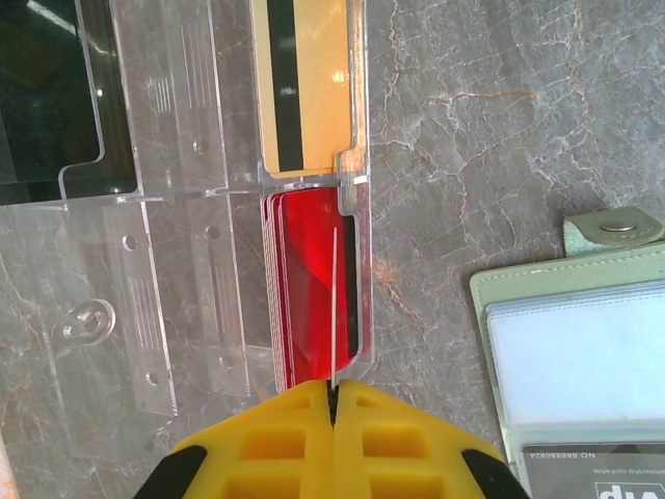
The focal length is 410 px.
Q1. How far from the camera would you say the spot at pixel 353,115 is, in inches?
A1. Looks like 7.1 in.

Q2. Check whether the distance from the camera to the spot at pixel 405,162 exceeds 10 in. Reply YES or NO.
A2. NO

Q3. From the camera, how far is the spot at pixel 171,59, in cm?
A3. I'd estimate 21.4 cm.

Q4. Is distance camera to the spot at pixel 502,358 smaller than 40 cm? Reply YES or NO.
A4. YES

